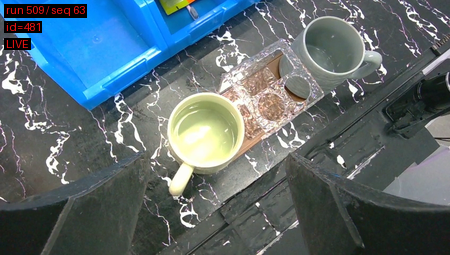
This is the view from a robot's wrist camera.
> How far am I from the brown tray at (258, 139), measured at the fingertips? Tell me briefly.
9.0 inches away.
